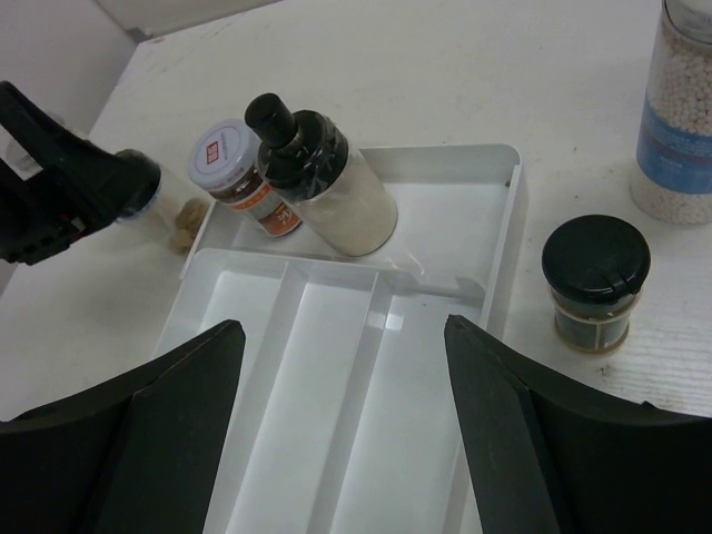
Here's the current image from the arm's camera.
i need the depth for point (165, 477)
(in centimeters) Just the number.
9.0
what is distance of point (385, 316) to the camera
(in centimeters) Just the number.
32.3
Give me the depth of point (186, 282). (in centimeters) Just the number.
38.4
